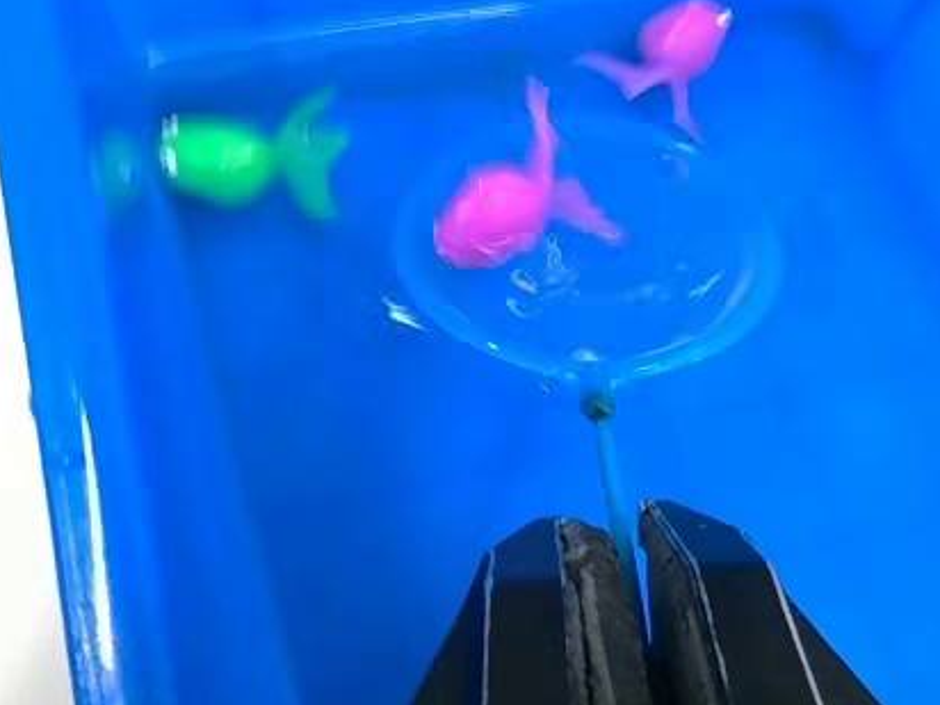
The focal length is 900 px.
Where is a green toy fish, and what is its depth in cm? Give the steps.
Location: (215, 160)
Endpoints: (160, 154), (341, 154)
Size in pixels = 341 − 160 = 181 px
True size ≈ 3.6 cm
Depth = focal length × true size ÷ size in pixels = 900 × 3.6 ÷ 181 = 17.9 cm
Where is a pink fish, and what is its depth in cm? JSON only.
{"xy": [683, 39], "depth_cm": 19.7}
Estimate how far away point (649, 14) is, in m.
0.206
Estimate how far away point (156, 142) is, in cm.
18.3
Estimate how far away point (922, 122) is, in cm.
20.3
